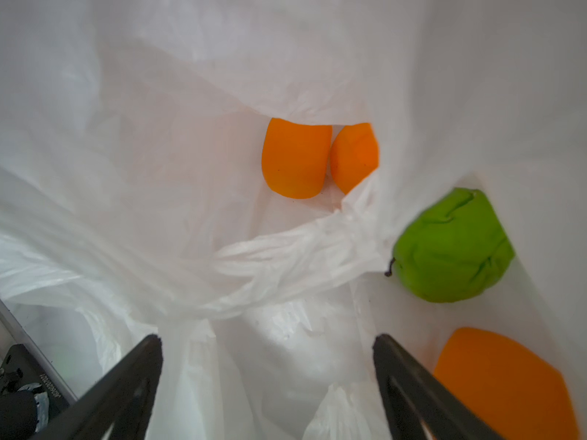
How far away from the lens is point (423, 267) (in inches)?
6.07

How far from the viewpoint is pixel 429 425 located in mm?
72

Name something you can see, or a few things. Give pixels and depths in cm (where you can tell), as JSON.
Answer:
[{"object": "plastic bag", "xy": [112, 152]}, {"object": "green fruit", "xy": [455, 248], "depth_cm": 14.8}]

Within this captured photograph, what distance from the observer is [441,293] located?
0.518ft

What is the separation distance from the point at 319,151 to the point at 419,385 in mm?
152

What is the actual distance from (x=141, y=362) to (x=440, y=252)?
0.497 ft

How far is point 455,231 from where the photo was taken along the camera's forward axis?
0.149m

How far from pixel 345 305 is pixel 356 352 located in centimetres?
3.1

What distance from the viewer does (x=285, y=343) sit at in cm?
21.4

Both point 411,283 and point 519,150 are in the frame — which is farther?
point 519,150

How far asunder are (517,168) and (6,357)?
1.958 feet

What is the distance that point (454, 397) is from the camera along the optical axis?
0.233 ft

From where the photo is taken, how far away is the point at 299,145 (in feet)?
0.613

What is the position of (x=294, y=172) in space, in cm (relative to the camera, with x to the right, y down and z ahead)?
(0.0, -3.5, 19.3)

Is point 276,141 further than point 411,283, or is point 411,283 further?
point 276,141

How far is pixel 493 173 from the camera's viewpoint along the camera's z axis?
21.1 cm

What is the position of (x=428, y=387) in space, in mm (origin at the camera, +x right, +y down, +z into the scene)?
(35, 42, 73)

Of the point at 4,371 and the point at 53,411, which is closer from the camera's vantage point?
the point at 53,411
